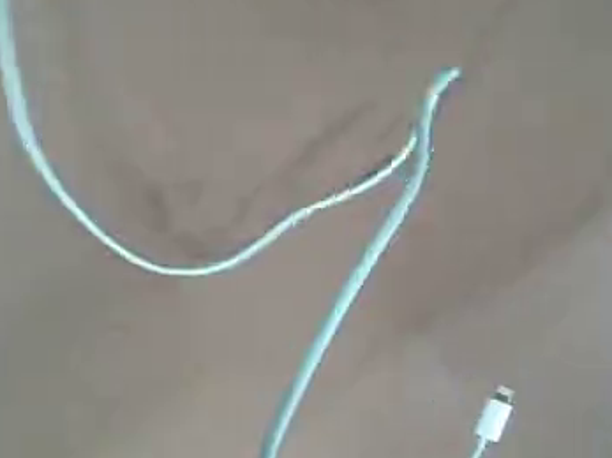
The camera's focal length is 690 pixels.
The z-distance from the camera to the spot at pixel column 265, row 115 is 36.5 cm.
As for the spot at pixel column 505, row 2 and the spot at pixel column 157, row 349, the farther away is the spot at pixel column 157, row 349.
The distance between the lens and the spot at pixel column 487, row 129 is 38.5 cm.
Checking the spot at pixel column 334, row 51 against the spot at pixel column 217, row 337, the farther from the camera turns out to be the spot at pixel column 217, row 337.
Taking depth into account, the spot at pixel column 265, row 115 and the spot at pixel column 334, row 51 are 4.7 cm apart.
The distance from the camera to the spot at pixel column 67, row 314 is 39.7 cm.
